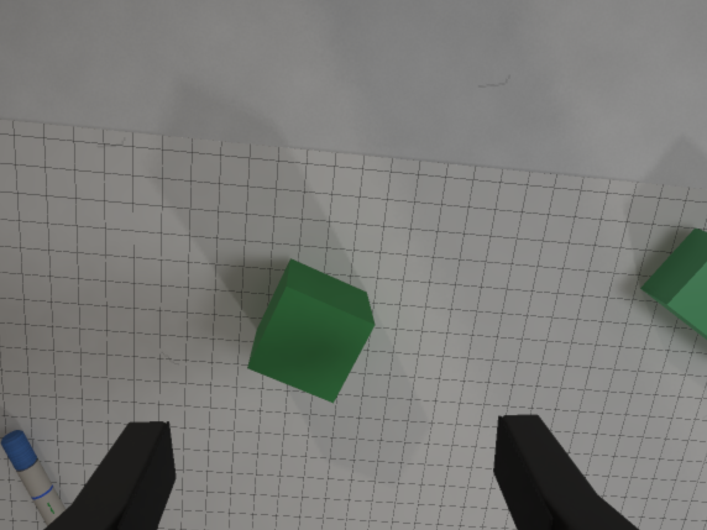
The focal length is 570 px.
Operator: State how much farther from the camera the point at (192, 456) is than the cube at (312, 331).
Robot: 4.6 centimetres behind.
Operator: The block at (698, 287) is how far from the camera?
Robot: 19.7 centimetres from the camera.
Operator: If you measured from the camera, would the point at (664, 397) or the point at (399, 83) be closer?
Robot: Should be the point at (399, 83).
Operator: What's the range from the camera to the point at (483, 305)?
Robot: Estimated at 21.3 centimetres.
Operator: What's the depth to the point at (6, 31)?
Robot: I'd estimate 17.5 centimetres.
